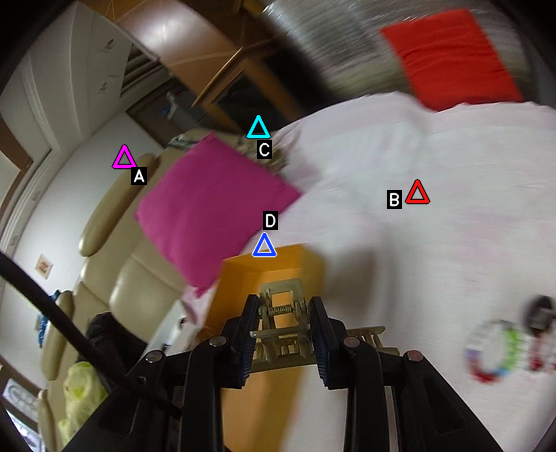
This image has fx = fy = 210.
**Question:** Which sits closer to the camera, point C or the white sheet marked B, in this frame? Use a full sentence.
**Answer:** Comparing point C with the white sheet marked B, the nearer to the camera is the white sheet marked B.

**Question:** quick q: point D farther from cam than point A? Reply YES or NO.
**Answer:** NO

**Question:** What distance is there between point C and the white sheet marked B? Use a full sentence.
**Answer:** The vector from point C to the white sheet marked B has a length of 32.8 inches.

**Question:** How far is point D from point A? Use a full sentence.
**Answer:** Between point D and point A, the distance is 167.7 inches.

